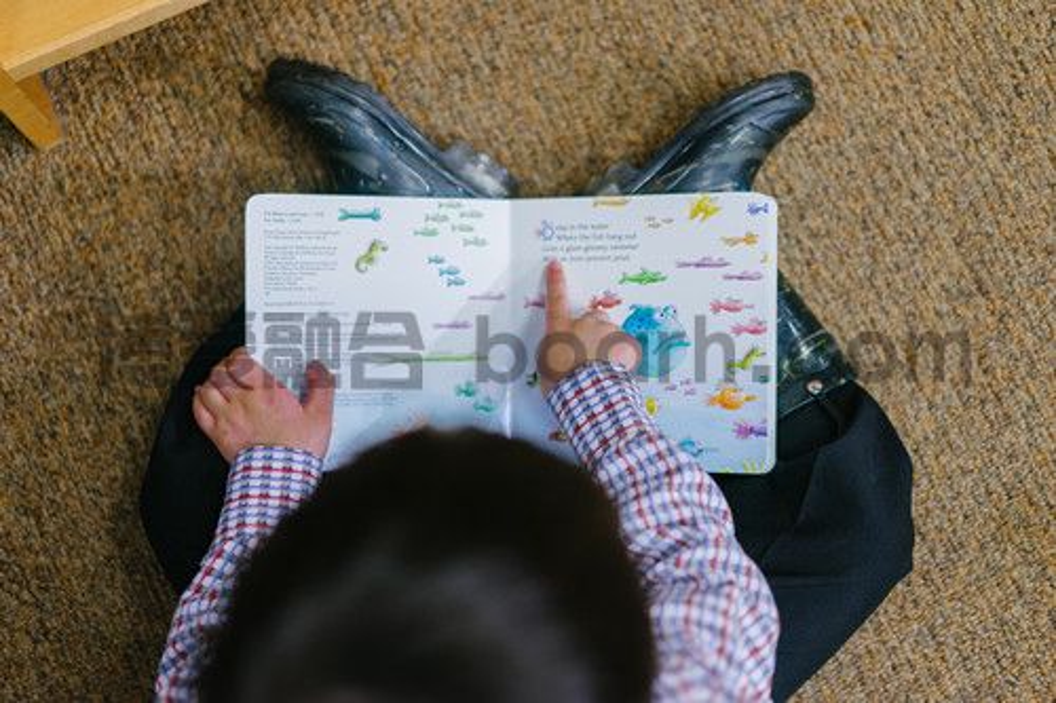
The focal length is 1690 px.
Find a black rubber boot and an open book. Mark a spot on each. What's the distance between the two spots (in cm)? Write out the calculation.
Black rubber boot: at (738, 165), depth: about 111.7 cm
Open book: at (486, 315), depth: about 109.0 cm
Difference in the image plane: about 19.4 cm
Depth difference = 111.7 - 109.0 = 2.7 cm
Distance = sqrt(difference in the image plane^2 + depth difference^2) = sqrt(19.4^2 + 2.7^2) = 19.6 cm
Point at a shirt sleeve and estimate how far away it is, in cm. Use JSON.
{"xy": [229, 552], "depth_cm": 97.9}
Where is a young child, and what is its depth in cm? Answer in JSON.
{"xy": [469, 556], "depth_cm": 81.6}
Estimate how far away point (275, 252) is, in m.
1.086
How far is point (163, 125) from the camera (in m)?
1.163
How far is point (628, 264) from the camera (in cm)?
108.6
